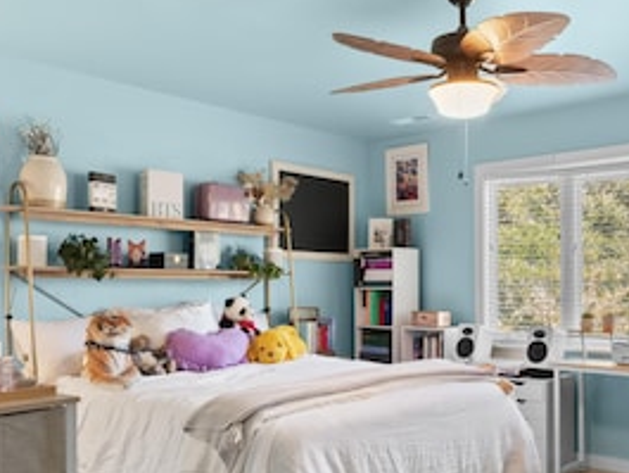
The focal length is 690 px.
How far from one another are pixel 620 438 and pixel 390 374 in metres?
2.07

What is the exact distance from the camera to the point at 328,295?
5.56m

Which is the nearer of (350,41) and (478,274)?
(350,41)

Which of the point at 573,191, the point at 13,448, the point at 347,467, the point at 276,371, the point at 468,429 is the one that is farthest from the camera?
the point at 573,191

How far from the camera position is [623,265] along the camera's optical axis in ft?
14.3

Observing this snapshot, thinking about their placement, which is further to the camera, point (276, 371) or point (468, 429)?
point (276, 371)

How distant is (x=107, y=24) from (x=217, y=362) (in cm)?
180

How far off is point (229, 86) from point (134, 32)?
0.97m

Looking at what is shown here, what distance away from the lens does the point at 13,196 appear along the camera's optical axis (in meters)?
4.04

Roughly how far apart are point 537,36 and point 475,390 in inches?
64.9

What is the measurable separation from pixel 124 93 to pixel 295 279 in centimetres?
177

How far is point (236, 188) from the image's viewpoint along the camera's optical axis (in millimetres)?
4841

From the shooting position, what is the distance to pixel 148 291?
180 inches

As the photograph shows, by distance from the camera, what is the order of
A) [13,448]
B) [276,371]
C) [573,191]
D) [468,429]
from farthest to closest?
[573,191]
[276,371]
[468,429]
[13,448]

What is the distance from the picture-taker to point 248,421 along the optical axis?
8.37 feet

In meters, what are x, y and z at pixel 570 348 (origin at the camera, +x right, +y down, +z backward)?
(1.79, 0.78, -4.57)

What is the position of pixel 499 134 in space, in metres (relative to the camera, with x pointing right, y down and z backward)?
(1.39, -0.75, -5.01)

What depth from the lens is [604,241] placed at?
447cm

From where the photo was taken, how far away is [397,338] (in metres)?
5.27

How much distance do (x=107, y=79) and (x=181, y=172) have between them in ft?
2.36

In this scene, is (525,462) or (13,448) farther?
(525,462)

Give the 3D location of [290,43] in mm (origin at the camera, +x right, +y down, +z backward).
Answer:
(-98, -968, -3587)

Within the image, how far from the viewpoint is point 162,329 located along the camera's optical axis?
4.13 m
